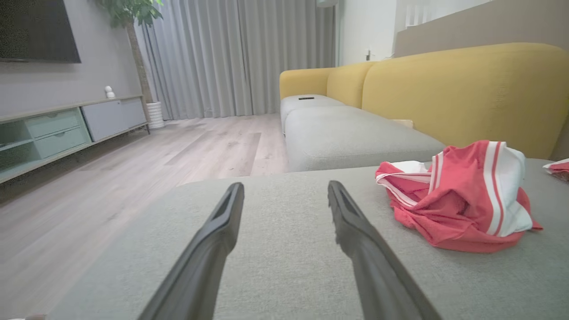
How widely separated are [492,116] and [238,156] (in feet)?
5.175

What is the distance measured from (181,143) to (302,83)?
1.715 m

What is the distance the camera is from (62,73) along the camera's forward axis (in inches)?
78.92

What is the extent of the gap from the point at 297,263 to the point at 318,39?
3.999 m

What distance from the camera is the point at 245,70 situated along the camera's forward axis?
3.661 meters

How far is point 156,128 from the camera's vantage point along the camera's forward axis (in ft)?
10.462

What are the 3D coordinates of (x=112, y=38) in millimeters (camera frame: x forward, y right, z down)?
(2702, -2230, -1710)

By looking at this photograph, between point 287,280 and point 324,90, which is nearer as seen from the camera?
point 287,280

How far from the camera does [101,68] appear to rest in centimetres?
249.9

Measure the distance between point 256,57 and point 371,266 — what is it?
4.031 metres

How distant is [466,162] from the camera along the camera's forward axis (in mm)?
287

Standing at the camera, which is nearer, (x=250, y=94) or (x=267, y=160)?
(x=267, y=160)

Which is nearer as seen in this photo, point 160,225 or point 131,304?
point 131,304

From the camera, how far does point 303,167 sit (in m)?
0.798

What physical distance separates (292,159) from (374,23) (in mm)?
1942

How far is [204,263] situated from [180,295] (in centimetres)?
1.2

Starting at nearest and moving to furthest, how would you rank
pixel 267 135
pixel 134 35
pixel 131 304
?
pixel 131 304
pixel 267 135
pixel 134 35

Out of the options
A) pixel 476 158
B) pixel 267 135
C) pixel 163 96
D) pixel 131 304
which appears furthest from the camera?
pixel 163 96

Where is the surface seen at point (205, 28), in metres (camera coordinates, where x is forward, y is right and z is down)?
(3.391, -1.260, -2.250)

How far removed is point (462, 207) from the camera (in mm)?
275

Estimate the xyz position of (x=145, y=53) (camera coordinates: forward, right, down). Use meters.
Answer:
(3.384, -2.226, -1.863)

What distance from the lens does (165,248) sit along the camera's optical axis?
0.315m

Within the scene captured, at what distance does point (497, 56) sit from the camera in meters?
0.654
